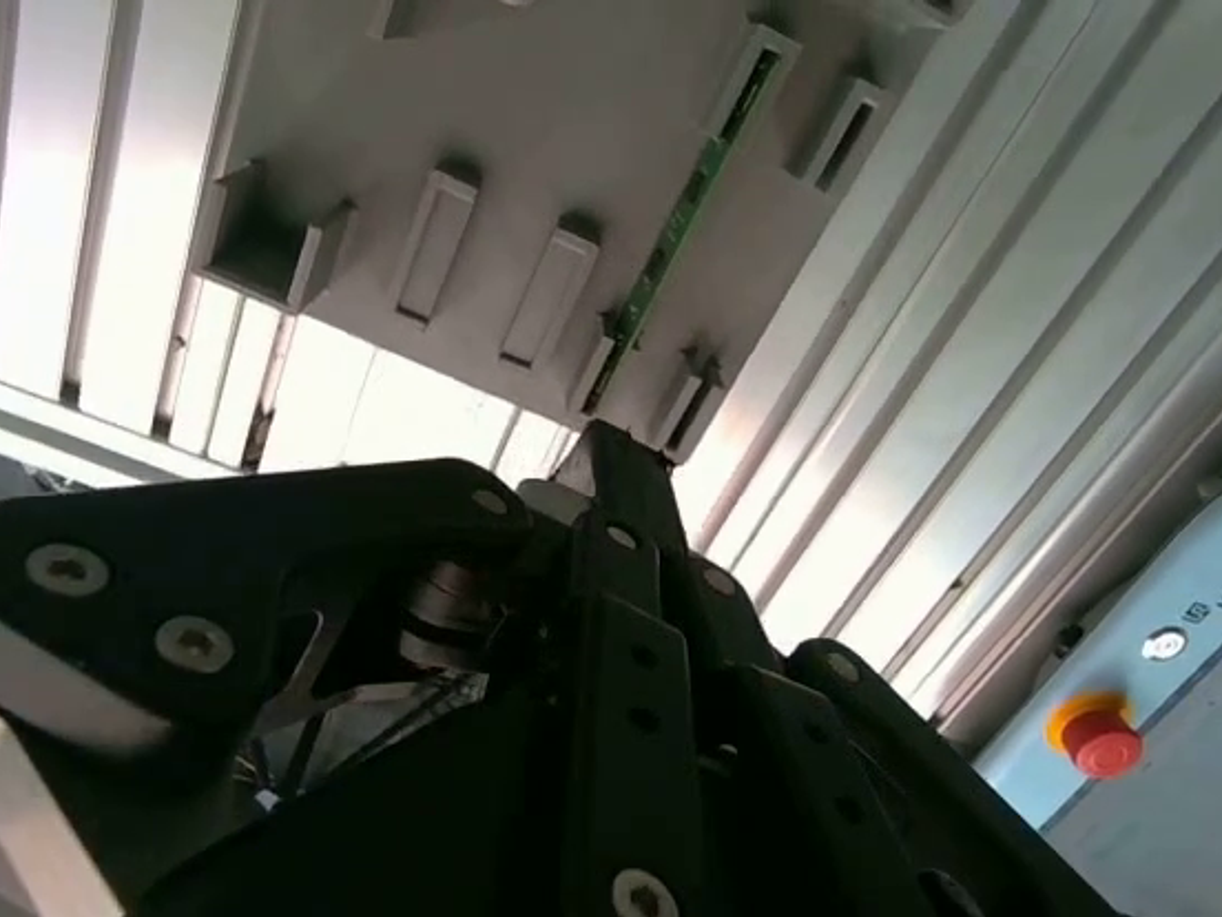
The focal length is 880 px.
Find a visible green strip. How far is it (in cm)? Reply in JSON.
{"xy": [627, 326], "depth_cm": 32.4}
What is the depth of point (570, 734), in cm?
8.2
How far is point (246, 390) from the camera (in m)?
0.37
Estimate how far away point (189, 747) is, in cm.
7.0
